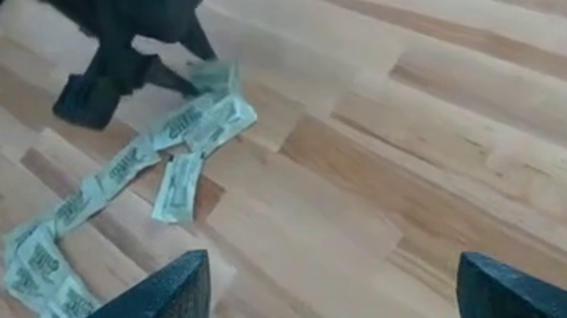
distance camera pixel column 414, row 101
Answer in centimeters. 37.6 centimeters
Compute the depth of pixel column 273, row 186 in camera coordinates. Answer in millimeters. 392 millimeters
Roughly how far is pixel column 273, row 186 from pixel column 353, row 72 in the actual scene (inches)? 4.2 inches
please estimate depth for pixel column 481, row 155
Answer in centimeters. 34.0 centimeters
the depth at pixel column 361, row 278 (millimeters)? 337 millimeters
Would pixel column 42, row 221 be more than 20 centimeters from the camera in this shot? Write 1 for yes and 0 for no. 1
